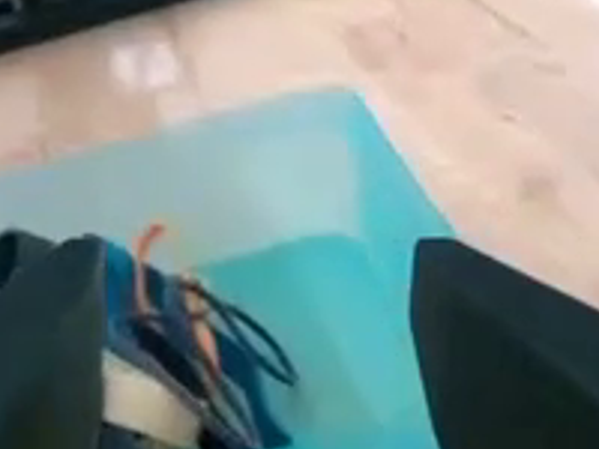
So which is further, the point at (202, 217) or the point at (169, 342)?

It would be the point at (202, 217).

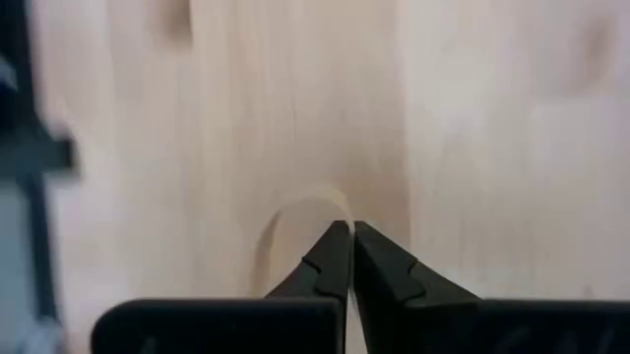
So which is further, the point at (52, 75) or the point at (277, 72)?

It would be the point at (52, 75).

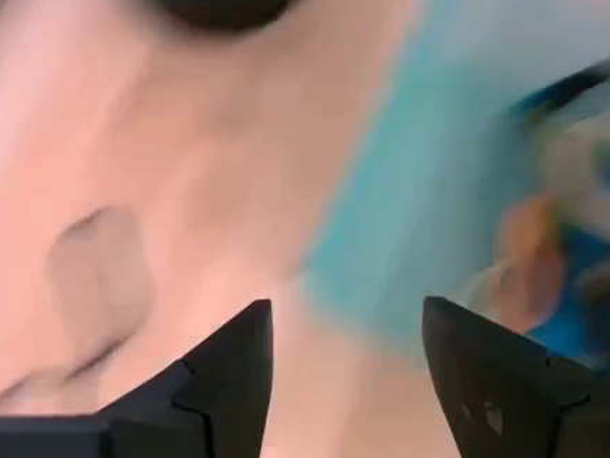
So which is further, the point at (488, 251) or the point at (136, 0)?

It would be the point at (136, 0).

